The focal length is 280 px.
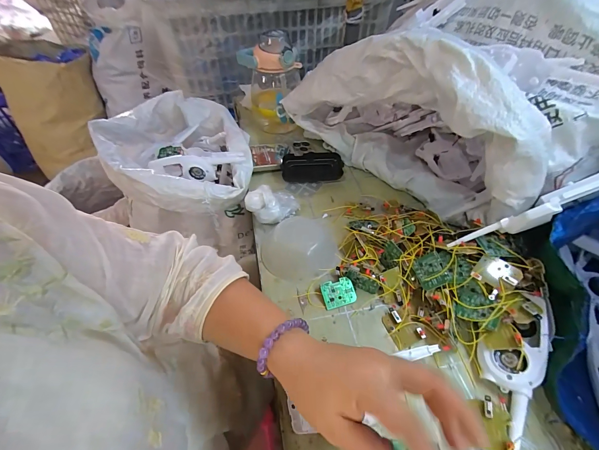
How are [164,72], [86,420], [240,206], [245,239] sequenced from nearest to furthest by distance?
[86,420], [240,206], [245,239], [164,72]

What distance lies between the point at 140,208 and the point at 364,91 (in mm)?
442

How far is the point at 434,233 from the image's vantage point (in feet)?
1.25

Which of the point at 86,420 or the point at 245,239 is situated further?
the point at 245,239

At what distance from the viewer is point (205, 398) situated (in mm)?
341

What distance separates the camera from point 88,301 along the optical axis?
22.3 cm

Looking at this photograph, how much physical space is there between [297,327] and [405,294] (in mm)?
177

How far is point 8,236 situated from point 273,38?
1.695ft

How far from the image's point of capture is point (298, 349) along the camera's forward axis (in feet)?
0.76

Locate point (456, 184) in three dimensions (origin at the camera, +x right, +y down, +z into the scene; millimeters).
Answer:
(256, -65, 461)

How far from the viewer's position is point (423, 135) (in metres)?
0.59

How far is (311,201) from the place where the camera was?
0.50 meters

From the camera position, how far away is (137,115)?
57.3cm

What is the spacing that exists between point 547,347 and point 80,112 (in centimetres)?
159.2

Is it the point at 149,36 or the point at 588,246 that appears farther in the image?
the point at 149,36

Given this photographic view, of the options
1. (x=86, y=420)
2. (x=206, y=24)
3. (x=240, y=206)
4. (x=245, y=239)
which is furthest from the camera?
(x=206, y=24)

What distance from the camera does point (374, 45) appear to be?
33.7cm

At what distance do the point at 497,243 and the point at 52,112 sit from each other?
62.29 inches

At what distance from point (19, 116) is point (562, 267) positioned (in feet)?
5.64

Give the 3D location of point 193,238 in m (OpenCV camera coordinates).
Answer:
(-0.135, 0.017, 0.358)

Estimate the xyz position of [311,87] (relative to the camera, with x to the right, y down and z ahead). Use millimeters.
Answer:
(20, -222, 456)

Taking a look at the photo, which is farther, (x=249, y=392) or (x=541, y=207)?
(x=249, y=392)

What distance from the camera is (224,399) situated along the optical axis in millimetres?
379
